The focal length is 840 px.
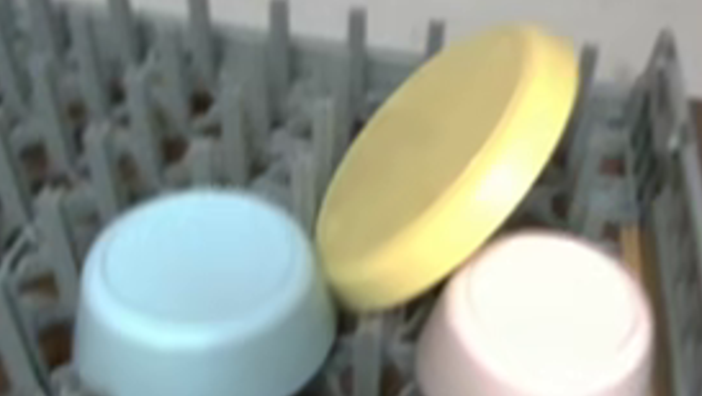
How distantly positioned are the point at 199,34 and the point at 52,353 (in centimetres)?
25.3

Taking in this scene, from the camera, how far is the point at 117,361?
1.235ft

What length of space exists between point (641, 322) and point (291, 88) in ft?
1.136

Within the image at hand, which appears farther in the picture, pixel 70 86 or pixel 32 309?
pixel 70 86

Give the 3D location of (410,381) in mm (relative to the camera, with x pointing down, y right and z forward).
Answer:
(98, 32, 450)

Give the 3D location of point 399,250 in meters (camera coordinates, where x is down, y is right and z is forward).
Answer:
(0.024, 0.023, 0.386)

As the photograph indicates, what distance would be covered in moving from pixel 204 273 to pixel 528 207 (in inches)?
9.23

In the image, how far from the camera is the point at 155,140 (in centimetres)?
55.4

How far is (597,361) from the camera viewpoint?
0.351 m

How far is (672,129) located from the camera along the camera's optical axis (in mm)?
490

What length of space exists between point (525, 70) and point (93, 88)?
13.01 inches

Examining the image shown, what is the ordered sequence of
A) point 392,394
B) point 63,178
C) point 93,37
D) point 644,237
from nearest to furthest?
point 392,394 → point 644,237 → point 63,178 → point 93,37

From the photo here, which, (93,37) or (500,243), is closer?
(500,243)

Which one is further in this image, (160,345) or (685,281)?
(685,281)

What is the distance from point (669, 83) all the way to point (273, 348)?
1.008 ft

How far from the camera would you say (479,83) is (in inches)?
16.57

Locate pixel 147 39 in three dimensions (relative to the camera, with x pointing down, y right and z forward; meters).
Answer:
(-0.117, -0.144, 0.666)

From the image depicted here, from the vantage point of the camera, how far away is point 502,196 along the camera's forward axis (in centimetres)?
36.4

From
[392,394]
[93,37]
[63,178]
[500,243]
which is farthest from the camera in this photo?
[93,37]

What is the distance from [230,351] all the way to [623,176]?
323mm

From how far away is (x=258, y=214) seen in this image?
419 millimetres

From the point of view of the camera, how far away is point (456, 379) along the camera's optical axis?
0.367 m

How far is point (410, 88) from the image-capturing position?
50.1 cm
